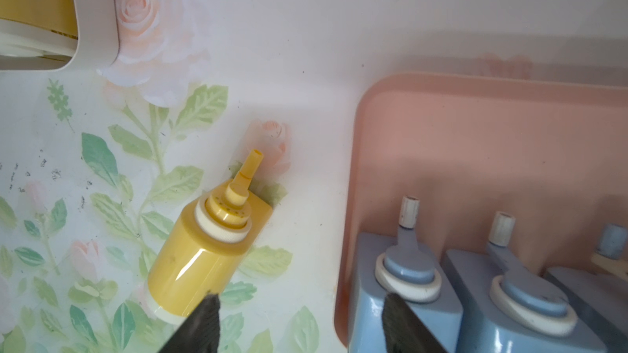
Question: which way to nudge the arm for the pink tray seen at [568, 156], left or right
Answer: right

